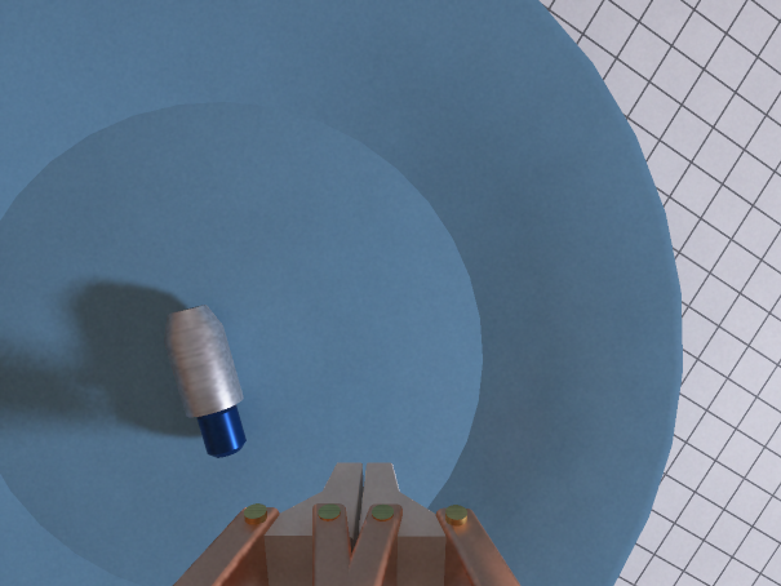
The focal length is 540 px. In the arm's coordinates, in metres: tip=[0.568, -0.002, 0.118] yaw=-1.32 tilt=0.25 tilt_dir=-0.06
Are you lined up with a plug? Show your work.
Plug: pixel (205, 377)
Where the gripper would land: (365, 442)
Gap right in the image: about -0.043 m
Gap up in the image: about 0.025 m
Image right, in the arm's axes = (cos(yaw), sin(yaw)) = (cos(-1.32), sin(-1.32)) = (0.248, -0.969)
Image up, in the arm's axes = (-sin(yaw), cos(yaw)) = (0.969, 0.248)
Move = gap right * image right + gap up * image up = -0.043 * (0.248, -0.969) + 0.025 * (0.969, 0.248) = (0.014, 0.048) m
Goal = tip + move = (0.568, -0.002) + (0.014, 0.048) = (0.582, 0.046) m
Length of the move = sqrt(0.014^2 + 0.048^2) = 0.050 m
Lined up (within 0.02 m)? 0.050 >= 0.02, so no
